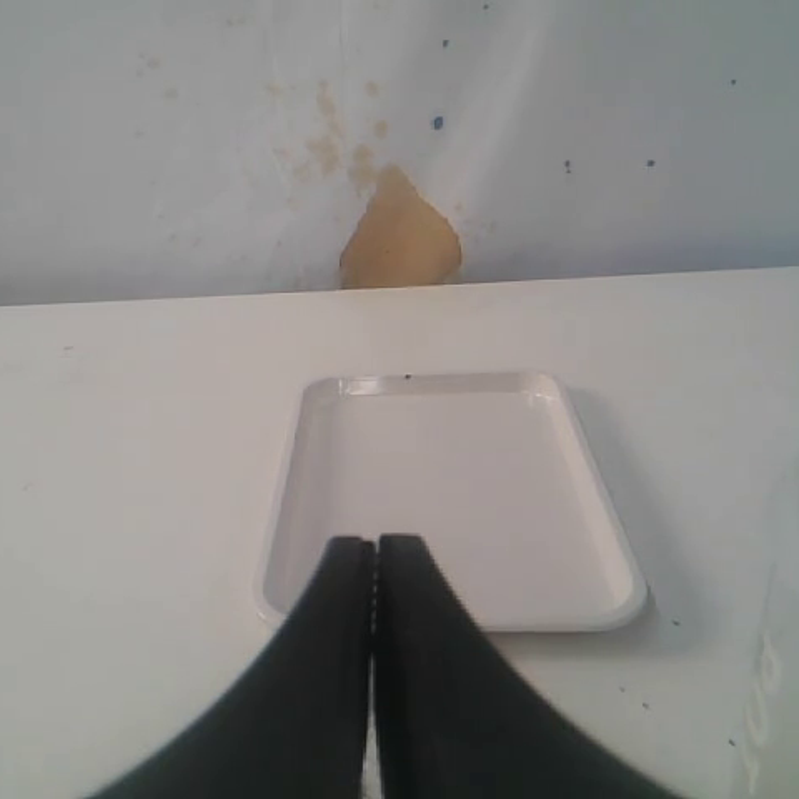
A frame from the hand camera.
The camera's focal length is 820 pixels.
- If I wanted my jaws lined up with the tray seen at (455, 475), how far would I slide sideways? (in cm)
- right 5.3 centimetres
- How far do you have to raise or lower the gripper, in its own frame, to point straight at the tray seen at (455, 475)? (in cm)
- down 15.3 centimetres
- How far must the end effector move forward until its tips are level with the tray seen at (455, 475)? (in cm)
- 31.5 centimetres
